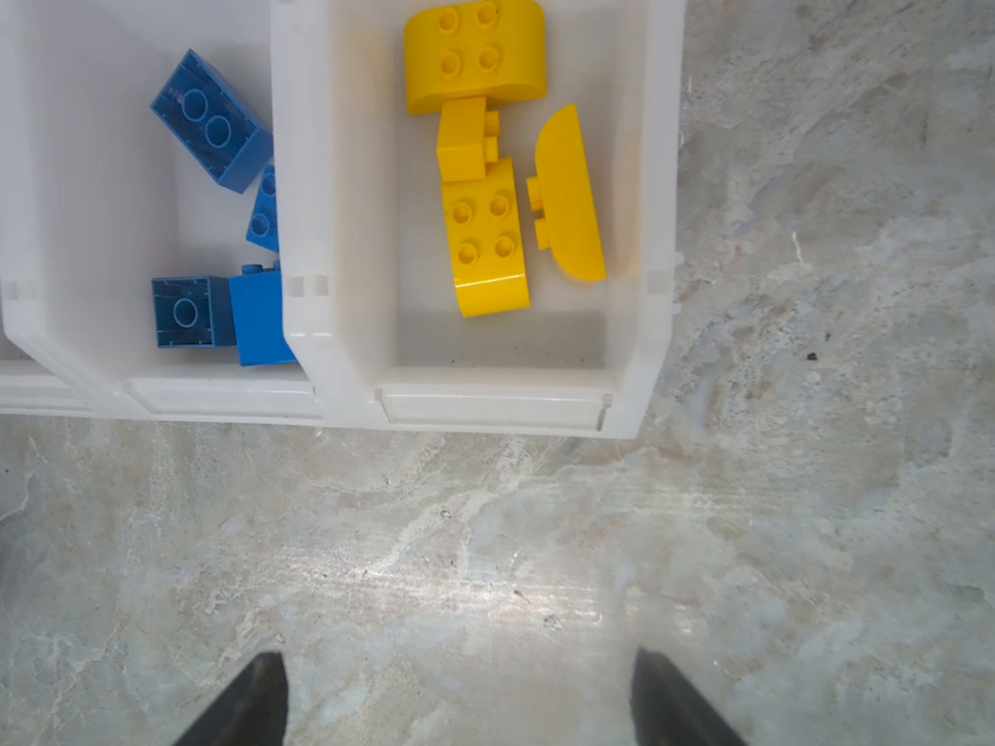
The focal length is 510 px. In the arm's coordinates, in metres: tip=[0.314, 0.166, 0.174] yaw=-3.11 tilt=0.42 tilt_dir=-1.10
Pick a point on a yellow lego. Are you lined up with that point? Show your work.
Yellow lego: at (560, 191)
Where the gripper would land: (518, 471)
Error right in the picture ≈ 0.019 m
Error up in the picture ≈ 0.114 m
Picture right, in the arm's axes = (cos(yaw), sin(yaw)) = (cos(-3.11), sin(-3.11)) = (-1.000, -0.032)
Picture up, in the arm's axes = (-sin(yaw), cos(yaw)) = (0.032, -1.000)
Move = error right * picture right + error up * picture up = 0.019 * (-1.000, -0.032) + 0.114 * (0.032, -1.000) = (-0.015, -0.115) m
Goal = tip + move = (0.314, 0.166) + (-0.015, -0.115) = (0.299, 0.051) m
Distance to move = sqrt((-0.015)^2 + (-0.115)^2) = 0.116 m
Lined up (within 0.02 m)? 0.116 >= 0.02, so no
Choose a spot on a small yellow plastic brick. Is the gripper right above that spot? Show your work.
Small yellow plastic brick: at (474, 46)
Where the gripper would land: (518, 471)
Error right in the picture ≈ -0.018 m
Error up in the picture ≈ 0.174 m
Picture right, in the arm's axes = (cos(yaw), sin(yaw)) = (cos(-3.11), sin(-3.11)) = (-1.000, -0.032)
Picture up, in the arm's axes = (-sin(yaw), cos(yaw)) = (0.032, -1.000)
Move = error right * picture right + error up * picture up = -0.018 * (-1.000, -0.032) + 0.174 * (0.032, -1.000) = (0.024, -0.173) m
Goal = tip + move = (0.314, 0.166) + (0.024, -0.173) = (0.338, -0.007) m
Distance to move = sqrt(0.024^2 + (-0.173)^2) = 0.175 m
Lined up (within 0.02 m)? 0.175 >= 0.02, so no
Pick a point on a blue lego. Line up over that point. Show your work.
Blue lego: at (197, 103)
Where the gripper would land: (518, 471)
Error right in the picture ≈ -0.149 m
Error up in the picture ≈ 0.165 m
Picture right, in the arm's axes = (cos(yaw), sin(yaw)) = (cos(-3.11), sin(-3.11)) = (-1.000, -0.032)
Picture up, in the arm's axes = (-sin(yaw), cos(yaw)) = (0.032, -1.000)
Move = error right * picture right + error up * picture up = -0.149 * (-1.000, -0.032) + 0.165 * (0.032, -1.000) = (0.154, -0.160) m
Goal = tip + move = (0.314, 0.166) + (0.154, -0.160) = (0.468, 0.006) m
Distance to move = sqrt(0.154^2 + (-0.160)^2) = 0.222 m
Lined up before the move (within 0.02 m)? 0.222 >= 0.02, so no
